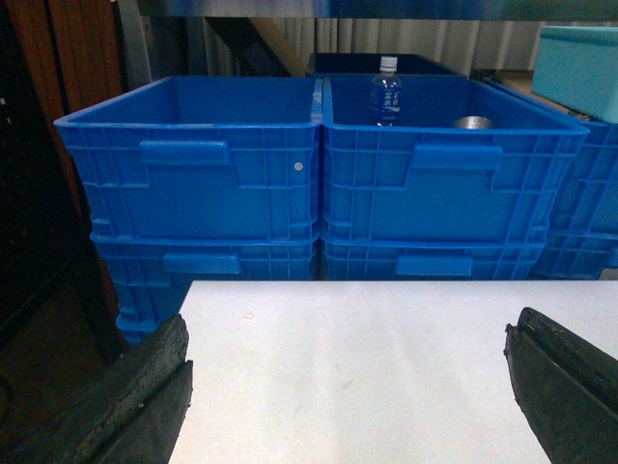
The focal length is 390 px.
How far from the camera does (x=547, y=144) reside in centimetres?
45.9

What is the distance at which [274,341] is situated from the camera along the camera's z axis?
44.3cm

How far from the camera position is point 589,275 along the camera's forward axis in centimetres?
59.4

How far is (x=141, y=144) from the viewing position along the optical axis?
44.2 centimetres

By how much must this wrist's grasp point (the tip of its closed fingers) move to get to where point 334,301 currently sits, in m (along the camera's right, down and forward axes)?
(0.013, 0.055, 0.403)

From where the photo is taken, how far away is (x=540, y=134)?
450 mm

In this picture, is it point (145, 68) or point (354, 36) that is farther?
point (354, 36)

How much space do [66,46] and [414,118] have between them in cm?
71.8

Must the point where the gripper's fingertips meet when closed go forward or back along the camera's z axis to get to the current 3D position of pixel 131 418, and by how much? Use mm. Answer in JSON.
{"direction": "back", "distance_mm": 22}

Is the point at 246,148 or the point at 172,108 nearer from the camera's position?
the point at 246,148

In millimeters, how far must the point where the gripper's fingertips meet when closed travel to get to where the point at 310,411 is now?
296

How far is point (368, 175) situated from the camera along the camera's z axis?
0.481 meters

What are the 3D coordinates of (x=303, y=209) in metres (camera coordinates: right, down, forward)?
(-0.018, -0.040, 0.503)

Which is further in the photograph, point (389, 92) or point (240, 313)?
point (389, 92)

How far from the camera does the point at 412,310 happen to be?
48.7 centimetres

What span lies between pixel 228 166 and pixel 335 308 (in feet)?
0.713

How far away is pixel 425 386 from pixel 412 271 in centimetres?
18.1

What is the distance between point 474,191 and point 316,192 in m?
0.200

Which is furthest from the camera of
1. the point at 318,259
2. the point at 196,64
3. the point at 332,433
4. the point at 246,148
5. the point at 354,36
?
the point at 354,36

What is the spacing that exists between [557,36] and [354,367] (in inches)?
22.23

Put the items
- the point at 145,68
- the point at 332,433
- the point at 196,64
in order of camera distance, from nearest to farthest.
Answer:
1. the point at 332,433
2. the point at 145,68
3. the point at 196,64

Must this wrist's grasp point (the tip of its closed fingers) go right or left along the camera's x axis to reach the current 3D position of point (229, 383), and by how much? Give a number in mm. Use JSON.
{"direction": "left", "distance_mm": 97}

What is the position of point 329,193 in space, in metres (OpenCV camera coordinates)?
(0.015, -0.060, 0.504)

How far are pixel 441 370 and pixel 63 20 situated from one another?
901 millimetres

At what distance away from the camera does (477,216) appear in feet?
1.668

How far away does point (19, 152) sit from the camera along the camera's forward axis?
788 mm

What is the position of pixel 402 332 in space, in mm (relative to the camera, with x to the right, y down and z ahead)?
(98, 107, 456)
